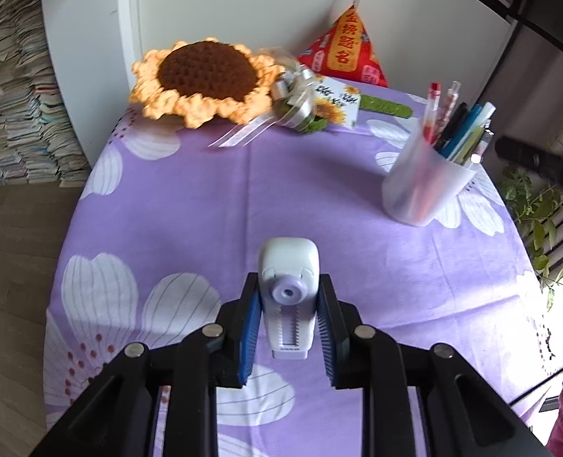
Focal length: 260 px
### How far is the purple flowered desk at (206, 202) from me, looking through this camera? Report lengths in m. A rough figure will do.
0.24 m

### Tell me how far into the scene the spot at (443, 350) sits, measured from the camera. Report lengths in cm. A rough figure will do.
6 cm

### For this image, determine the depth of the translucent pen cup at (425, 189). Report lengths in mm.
211 mm

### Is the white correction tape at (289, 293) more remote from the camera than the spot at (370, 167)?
nope

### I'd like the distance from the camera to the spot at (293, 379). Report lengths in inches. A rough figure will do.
7 in

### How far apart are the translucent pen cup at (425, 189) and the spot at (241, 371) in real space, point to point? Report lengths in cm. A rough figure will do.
22 cm

